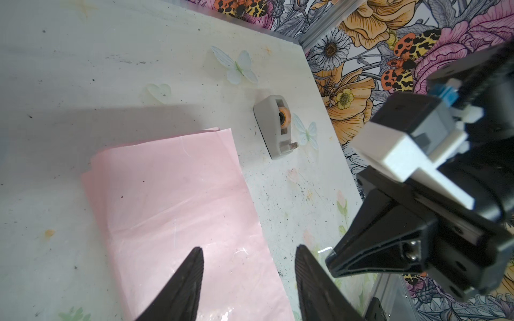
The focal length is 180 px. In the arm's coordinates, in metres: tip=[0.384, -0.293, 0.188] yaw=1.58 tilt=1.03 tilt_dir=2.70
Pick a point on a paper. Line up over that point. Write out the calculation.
Paper: pixel (178, 194)
Where the gripper would land: (166, 248)
Error right in the image: about -0.017 m, ignoring height (the point only appears right of the landing spot because of the viewpoint)
Error up in the image: about 0.046 m
Image right, in the arm's axes = (cos(yaw), sin(yaw)) = (cos(1.58), sin(1.58)) = (-0.009, 1.000)
Image up, in the arm's axes = (-sin(yaw), cos(yaw)) = (-1.000, -0.009)
Move = error right * image right + error up * image up = -0.017 * (-0.009, 1.000) + 0.046 * (-1.000, -0.009) = (-0.046, -0.017) m
Target = tip + move = (0.384, -0.293) + (-0.046, -0.017) = (0.338, -0.310) m
Distance to move = sqrt((-0.046)^2 + (-0.017)^2) = 0.049 m
Lined up before the move (within 0.02 m)? 0.049 >= 0.02, so no
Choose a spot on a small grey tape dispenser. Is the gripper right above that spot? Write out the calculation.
Small grey tape dispenser: pixel (275, 126)
Where the gripper would land: (166, 248)
Error right in the image: about 0.160 m
Error up in the image: about 0.200 m
Image right, in the arm's axes = (cos(yaw), sin(yaw)) = (cos(1.58), sin(1.58)) = (-0.009, 1.000)
Image up, in the arm's axes = (-sin(yaw), cos(yaw)) = (-1.000, -0.009)
Move = error right * image right + error up * image up = 0.160 * (-0.009, 1.000) + 0.200 * (-1.000, -0.009) = (-0.201, 0.158) m
Target = tip + move = (0.384, -0.293) + (-0.201, 0.158) = (0.183, -0.135) m
Distance to move = sqrt((-0.201)^2 + 0.158^2) = 0.256 m
Lined up (within 0.02 m)? 0.256 >= 0.02, so no
